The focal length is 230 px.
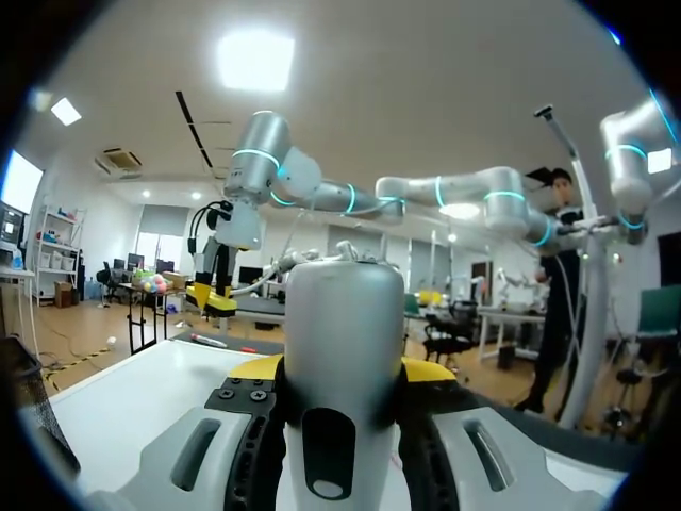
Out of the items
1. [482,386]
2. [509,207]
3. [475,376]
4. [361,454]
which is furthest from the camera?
[475,376]

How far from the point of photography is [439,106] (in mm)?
1660

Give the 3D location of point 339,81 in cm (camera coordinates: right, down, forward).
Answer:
(-5.2, -160.3, 151.3)

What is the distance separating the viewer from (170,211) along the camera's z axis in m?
4.23

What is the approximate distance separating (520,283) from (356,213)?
3594 mm

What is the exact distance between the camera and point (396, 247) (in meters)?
5.65

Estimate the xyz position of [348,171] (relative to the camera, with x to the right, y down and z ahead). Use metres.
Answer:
(0.039, -1.387, 3.235)

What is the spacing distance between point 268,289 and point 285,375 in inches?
187.53

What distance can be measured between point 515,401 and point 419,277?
450.2 centimetres

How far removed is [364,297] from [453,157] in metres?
3.08

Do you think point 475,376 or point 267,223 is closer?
point 475,376

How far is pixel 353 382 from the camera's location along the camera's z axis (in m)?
0.07

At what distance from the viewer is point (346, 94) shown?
5.508 ft

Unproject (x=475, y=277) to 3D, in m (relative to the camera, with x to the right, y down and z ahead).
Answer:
(3.357, 0.368, 5.181)

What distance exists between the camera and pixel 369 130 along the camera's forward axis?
2219mm

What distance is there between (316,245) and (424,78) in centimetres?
431.8

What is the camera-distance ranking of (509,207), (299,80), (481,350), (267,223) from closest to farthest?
(509,207) < (299,80) < (481,350) < (267,223)

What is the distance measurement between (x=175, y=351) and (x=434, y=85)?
2339 millimetres

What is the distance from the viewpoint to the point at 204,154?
257.6 cm

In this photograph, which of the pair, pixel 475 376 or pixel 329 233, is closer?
pixel 475 376

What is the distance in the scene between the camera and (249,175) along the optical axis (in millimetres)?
348

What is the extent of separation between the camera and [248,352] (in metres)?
0.49

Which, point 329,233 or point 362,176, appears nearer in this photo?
point 362,176
